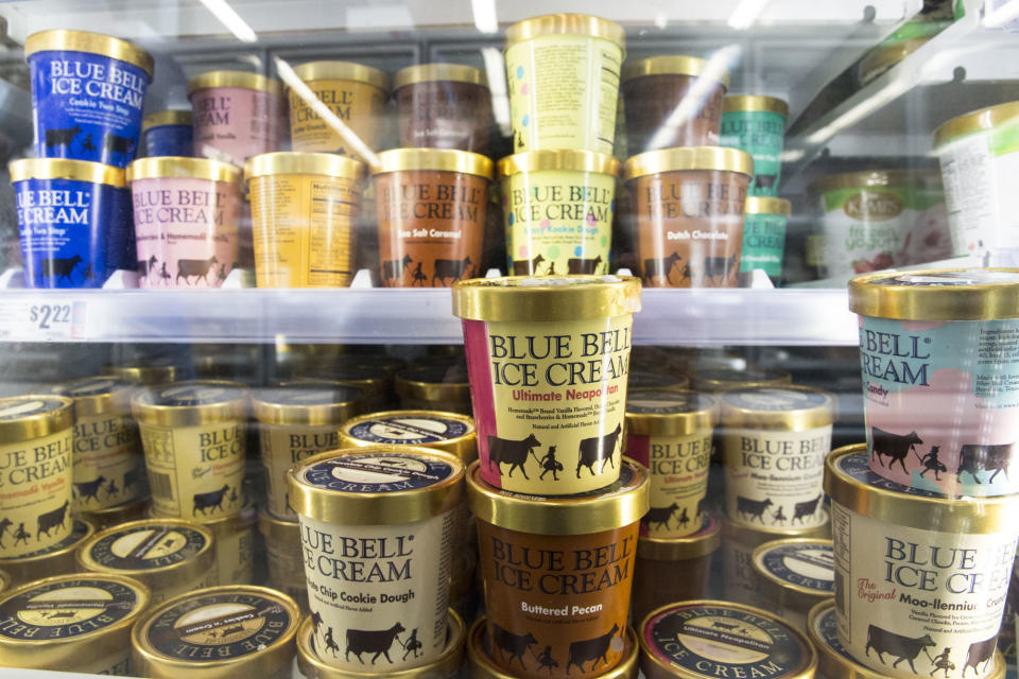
Q: What's the spatial distance between the pink ice cream carton at x=185, y=221 and the gold lid at x=547, y=297?
a. 16 cm
b. 32 cm
c. 4 cm
d. 8 cm
A: b.
Q: What's the spatial distance between point x=13, y=36 and point x=387, y=56?
a. 70 cm
b. 47 cm
c. 32 cm
A: c.
Q: What's the spatial distance between point x=54, y=106 and point x=230, y=128?
a. 23 cm
b. 13 cm
A: b.
Q: Please tell me the depth of the gold lid at x=547, y=297 as seen from the camera.
a. 28 cm
b. 44 cm
A: b.
Q: Point x=387, y=56 or the pink ice cream carton at x=185, y=221: which one is nearer the camera?
a. point x=387, y=56
b. the pink ice cream carton at x=185, y=221
A: b.
